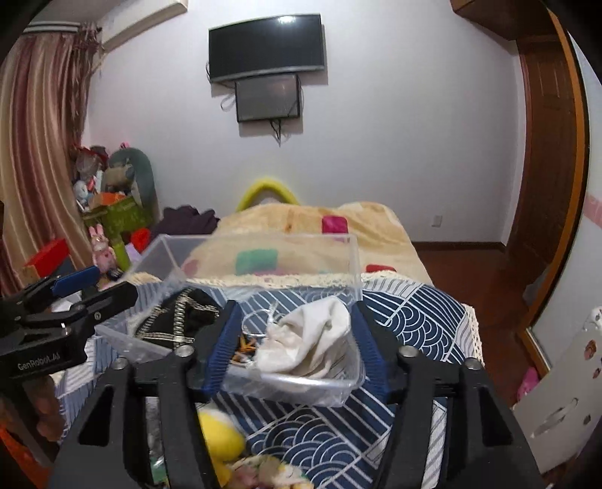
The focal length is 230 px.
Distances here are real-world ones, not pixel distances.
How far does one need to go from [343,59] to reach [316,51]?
188mm

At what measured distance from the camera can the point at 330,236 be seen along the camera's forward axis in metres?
0.244

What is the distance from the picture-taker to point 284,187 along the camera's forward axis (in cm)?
153.2

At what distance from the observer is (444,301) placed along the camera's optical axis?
0.778 ft

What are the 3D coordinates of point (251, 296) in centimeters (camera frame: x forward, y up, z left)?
(28.3, -5.7, 5.4)

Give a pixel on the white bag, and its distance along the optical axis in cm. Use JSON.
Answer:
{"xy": [312, 342], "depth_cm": 16.0}

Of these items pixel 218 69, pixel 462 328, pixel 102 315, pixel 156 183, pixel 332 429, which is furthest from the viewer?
pixel 156 183

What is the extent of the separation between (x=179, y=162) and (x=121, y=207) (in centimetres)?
53.9

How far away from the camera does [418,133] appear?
1.271 metres

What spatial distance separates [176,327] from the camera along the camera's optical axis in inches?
7.99

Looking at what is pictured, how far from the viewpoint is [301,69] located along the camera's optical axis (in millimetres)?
1085

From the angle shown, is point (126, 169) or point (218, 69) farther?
point (126, 169)

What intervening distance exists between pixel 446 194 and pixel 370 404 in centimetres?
178.4

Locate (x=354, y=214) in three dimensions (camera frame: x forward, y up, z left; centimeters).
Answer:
(77.4, 12.0, -20.4)

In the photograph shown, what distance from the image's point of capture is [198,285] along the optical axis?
0.308 m

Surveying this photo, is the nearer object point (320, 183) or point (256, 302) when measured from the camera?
point (256, 302)

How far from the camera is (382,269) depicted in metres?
0.586
